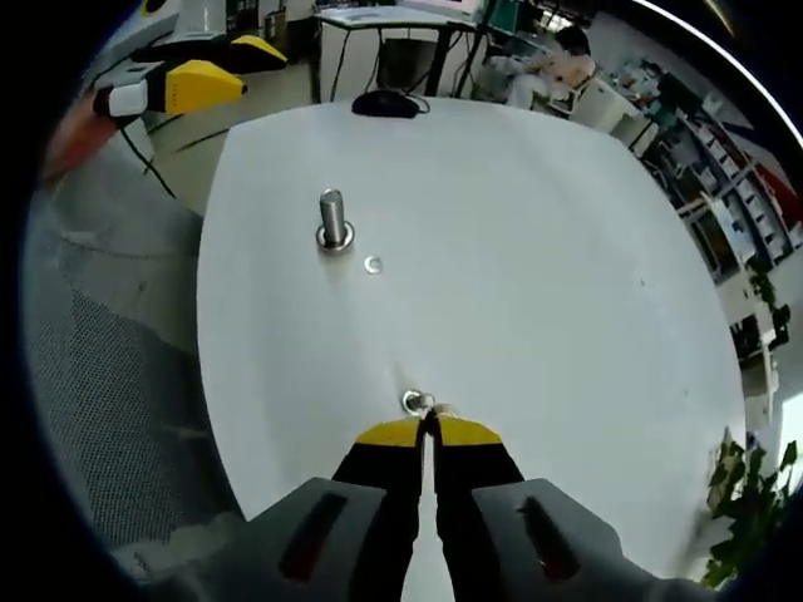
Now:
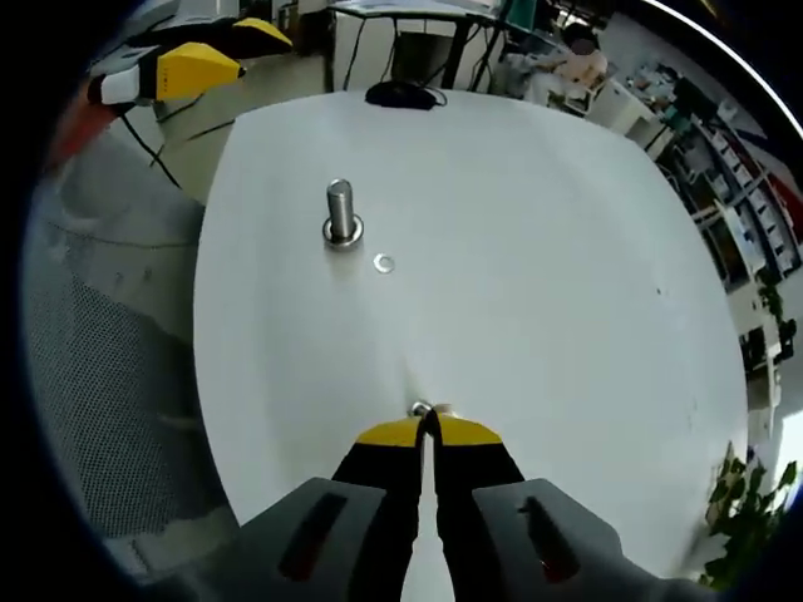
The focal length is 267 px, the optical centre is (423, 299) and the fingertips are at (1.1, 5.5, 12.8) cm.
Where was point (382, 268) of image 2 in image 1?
[371, 269]
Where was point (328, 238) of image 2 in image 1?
[321, 244]
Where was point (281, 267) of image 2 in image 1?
[278, 272]
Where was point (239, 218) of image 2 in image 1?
[236, 228]
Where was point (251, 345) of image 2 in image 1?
[252, 347]
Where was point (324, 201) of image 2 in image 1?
[317, 209]
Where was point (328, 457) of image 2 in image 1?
[329, 457]
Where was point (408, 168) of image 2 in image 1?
[394, 176]
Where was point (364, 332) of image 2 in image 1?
[358, 331]
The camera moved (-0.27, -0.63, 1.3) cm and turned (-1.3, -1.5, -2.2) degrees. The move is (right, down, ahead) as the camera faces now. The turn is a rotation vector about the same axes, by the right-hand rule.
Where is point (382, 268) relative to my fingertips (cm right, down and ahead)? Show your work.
Same point in image 1: (371, 269)
Lens distortion: small
With the camera's turn undone = (371, 269) rotated by (1.3, 1.5, 2.2) degrees = (379, 261)
Disparity in y = 261 − 268 = -7 px, too small to triangulate
Estimated depth ≈ 22.3 cm
Right of the camera = (x − centre x) × depth / focal length = (382 − 423) × 22.3 / 267 = -3.4 cm
Down from the camera = (y − centre y) × depth / focal length = (268 − 299) × 22.3 / 267 = -2.6 cm
From the fingertips = (right, down, depth) − fingertips = (-3.4, -2.6, 22.3) − (1.1, 5.5, 12.8) = (-4.5, -8.1, 9.5) cm
Between the fingers? no
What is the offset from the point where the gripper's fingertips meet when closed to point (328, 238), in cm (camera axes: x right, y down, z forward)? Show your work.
Same point in image 1: (321, 244)
Lens distortion: small
With the camera's turn undone = (321, 244) rotated by (1.3, 1.5, 2.2) degrees = (331, 234)
Disparity in y = 234 − 238 = -4 px, too small to triangulate
Estimated depth ≈ 20.8 cm
Right of the camera ≈ -7.9 cm
Down from the camera ≈ -5.0 cm
From the fingertips = (right, down, depth) − fingertips = (-7.9, -5.0, 20.8) − (1.1, 5.5, 12.8) = (-9.0, -10.5, 8.0) cm
Between the fingers? no
